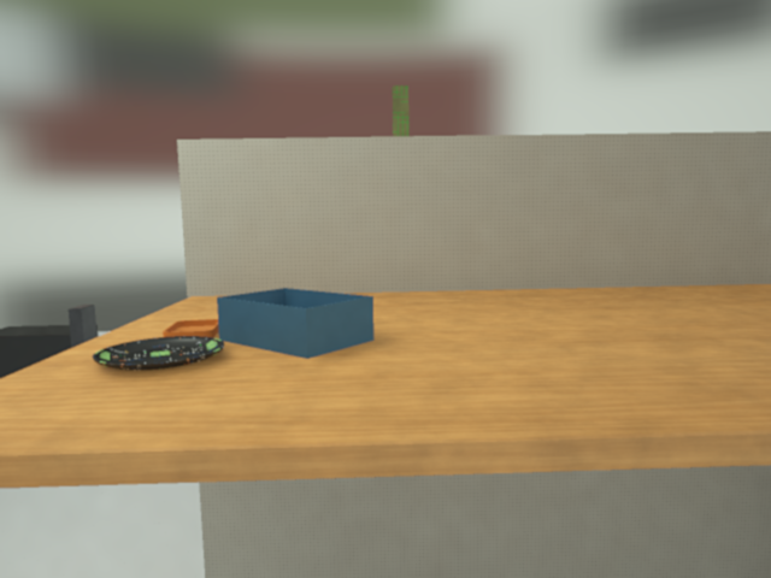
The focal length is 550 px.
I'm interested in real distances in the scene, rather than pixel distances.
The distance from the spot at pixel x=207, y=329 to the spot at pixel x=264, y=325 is 19 cm.
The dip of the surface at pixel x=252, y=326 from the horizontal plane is 90°.
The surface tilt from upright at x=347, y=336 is 0°.
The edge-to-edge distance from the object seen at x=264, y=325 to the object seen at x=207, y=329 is 2 cm.
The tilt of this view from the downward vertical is 83°.
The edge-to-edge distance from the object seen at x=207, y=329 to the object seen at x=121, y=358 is 4 cm.
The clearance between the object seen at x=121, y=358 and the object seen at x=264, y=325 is 4 cm.
